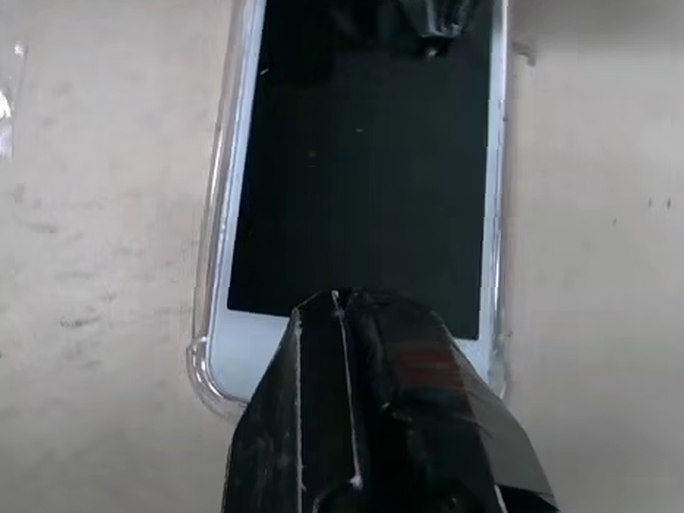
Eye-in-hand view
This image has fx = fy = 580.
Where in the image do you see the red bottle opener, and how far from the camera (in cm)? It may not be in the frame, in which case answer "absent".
absent
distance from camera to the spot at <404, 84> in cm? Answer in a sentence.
That's 11.6 centimeters.
